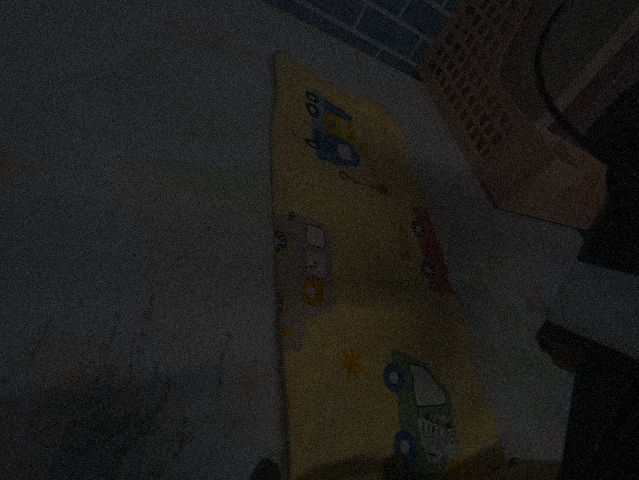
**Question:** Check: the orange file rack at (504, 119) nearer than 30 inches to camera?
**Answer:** Yes

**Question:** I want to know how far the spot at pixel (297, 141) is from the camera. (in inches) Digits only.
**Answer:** 12.3

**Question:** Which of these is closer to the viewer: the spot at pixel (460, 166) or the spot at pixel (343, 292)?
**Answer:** spot at pixel (343, 292)

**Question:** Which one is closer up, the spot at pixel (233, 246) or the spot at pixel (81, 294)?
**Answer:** spot at pixel (81, 294)

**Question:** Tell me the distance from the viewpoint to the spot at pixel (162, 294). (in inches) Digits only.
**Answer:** 7.2

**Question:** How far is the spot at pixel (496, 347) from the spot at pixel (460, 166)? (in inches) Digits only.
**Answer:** 10.6

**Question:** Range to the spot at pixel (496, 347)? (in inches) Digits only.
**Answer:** 11.8

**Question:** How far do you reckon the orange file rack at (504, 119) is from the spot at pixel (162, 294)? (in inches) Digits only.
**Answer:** 18.8

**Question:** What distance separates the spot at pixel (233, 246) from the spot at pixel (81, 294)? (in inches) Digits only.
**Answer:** 3.4

